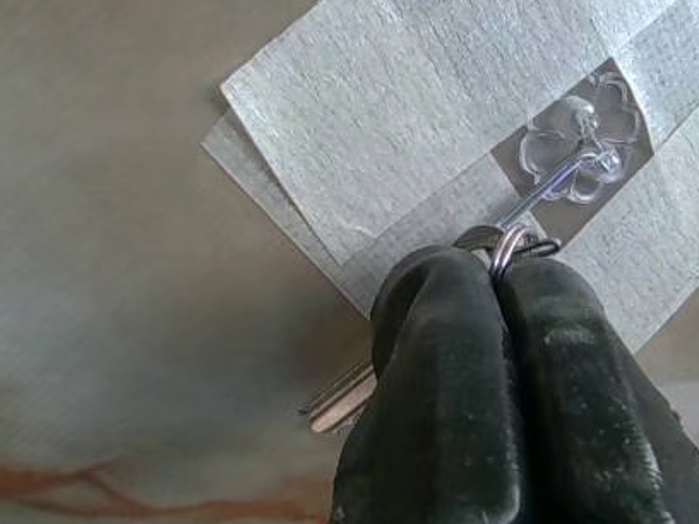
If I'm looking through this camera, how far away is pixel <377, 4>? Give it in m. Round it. ~0.10 metres
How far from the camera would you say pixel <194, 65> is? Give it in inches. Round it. ~4 inches
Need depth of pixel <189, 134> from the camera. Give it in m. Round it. ~0.10 metres
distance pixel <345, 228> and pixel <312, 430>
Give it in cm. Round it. ~4 centimetres
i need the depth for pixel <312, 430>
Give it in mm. ~122 millimetres
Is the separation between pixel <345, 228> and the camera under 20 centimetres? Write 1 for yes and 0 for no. 1
